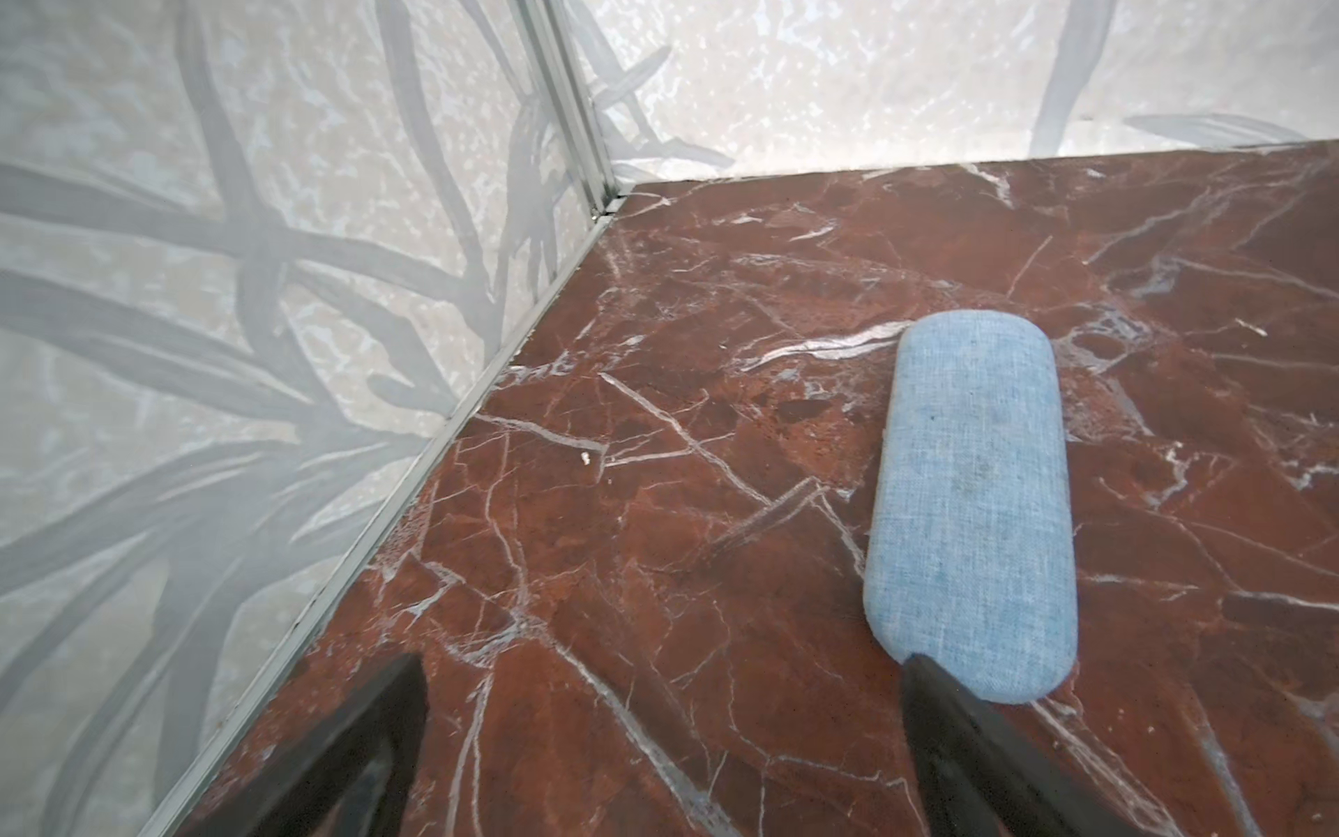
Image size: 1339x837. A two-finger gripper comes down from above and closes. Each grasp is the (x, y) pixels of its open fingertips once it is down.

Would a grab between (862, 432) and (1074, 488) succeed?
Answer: Yes

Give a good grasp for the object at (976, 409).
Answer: [[852, 465], [1080, 507]]

